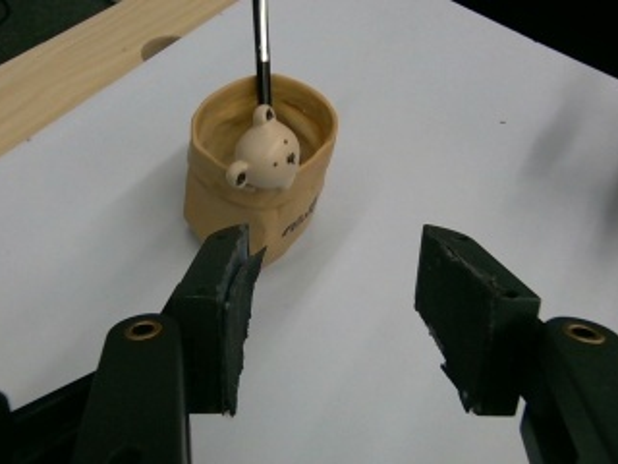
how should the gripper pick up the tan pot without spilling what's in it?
grip its sides gently and keep it upright

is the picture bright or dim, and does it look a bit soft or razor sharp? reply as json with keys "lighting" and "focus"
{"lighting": "dim", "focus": "a bit soft"}

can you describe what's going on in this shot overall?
a dark two-fingered gripper is open over a plain white surface. beyond it stands a tan, sack-shaped pot with a cream bear head on it and a thin dark stick poking up out of it. there's a strip of light wood in the top left corner.

Which of these two is further from the camera: the cream bear @ 263,159, the spot at 114,70?
Comparing how far the cream bear @ 263,159 and the spot at 114,70 are from the camera, the farther is the spot at 114,70.

